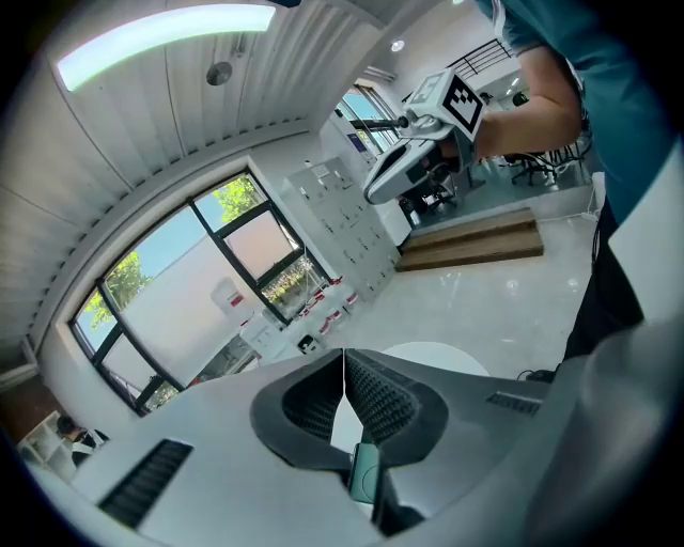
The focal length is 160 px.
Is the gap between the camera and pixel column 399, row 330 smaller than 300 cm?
Yes
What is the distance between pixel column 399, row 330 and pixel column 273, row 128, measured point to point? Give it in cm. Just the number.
488.8
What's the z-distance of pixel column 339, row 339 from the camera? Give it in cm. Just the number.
289.9
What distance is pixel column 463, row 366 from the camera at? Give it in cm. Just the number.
47.6
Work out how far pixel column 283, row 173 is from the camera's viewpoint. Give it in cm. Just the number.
314.7
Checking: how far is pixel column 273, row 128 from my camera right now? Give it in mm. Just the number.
2894
